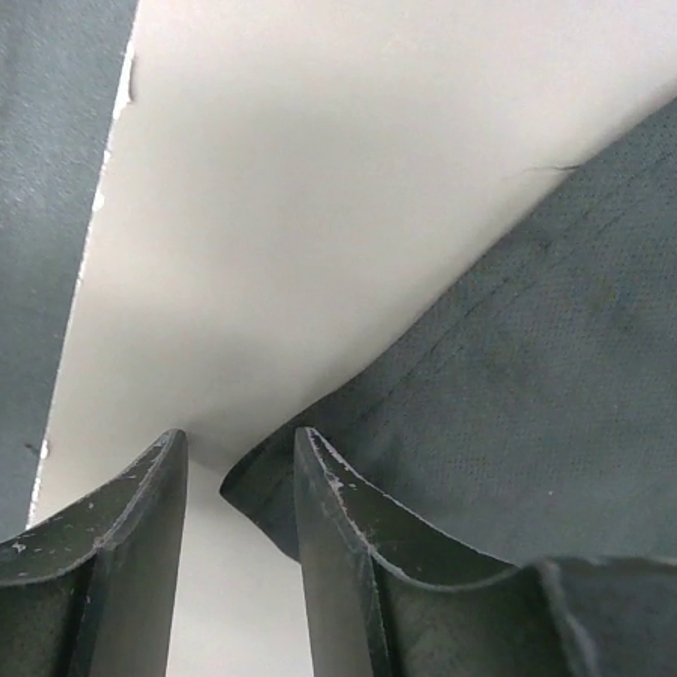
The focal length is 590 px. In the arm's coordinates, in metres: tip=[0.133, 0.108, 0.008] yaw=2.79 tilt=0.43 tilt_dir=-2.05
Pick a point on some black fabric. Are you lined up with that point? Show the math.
Black fabric: at (549, 415)
Going straight down, the gripper lands at: (237, 433)
Offset right in the image: about 0.081 m
Offset up in the image: about 0.005 m
Image right, in the arm's axes = (cos(yaw), sin(yaw)) = (cos(2.79), sin(2.79)) = (-0.939, 0.344)
Image up, in the arm's axes = (-sin(yaw), cos(yaw)) = (-0.344, -0.939)
Move = offset right * image right + offset up * image up = 0.081 * (-0.939, 0.344) + 0.005 * (-0.344, -0.939) = (-0.078, 0.023) m
Target = tip + move = (0.133, 0.108) + (-0.078, 0.023) = (0.055, 0.131) m
Length of the move = sqrt((-0.078)^2 + 0.023^2) = 0.081 m
Lined up (within 0.02 m)? 0.081 >= 0.02, so no
